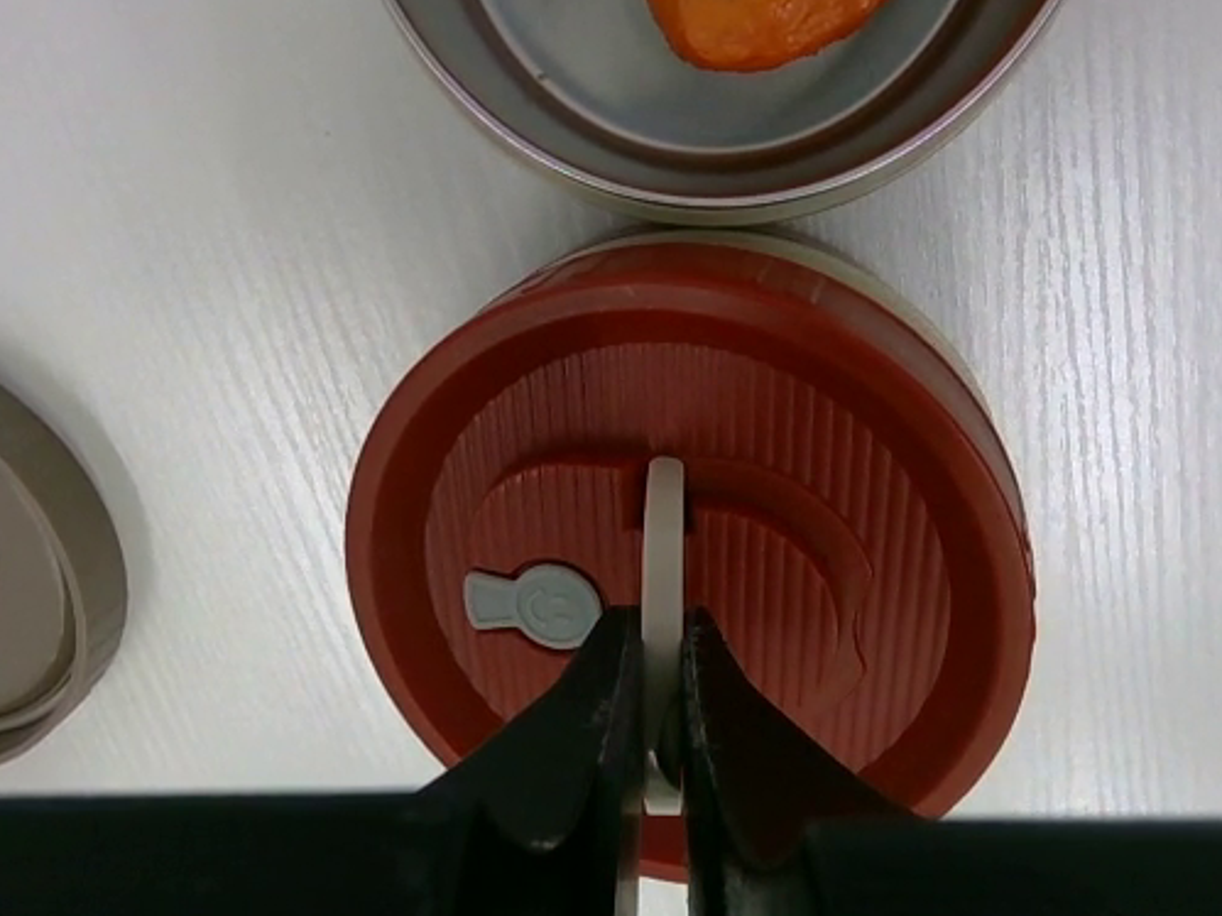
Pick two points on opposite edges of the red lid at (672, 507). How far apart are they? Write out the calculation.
Actual span ~ 10.2 cm
Opposite edges: (355, 473), (1025, 545)
Span in pixels = sqrt((1025 - 355)**2 + (545 - 473)**2) = 674 px
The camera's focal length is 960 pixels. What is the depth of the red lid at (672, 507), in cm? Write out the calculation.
Depth = focal length * actual span / span in pixels = 960 * 10.2 / 674 = 14.5 cm
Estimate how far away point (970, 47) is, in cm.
16.0
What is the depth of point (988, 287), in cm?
19.9
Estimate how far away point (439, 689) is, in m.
0.17
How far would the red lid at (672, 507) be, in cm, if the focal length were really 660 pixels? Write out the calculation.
Depth = focal length * actual span / span in pixels = 660 * 10.2 / 674 = 10.0 cm
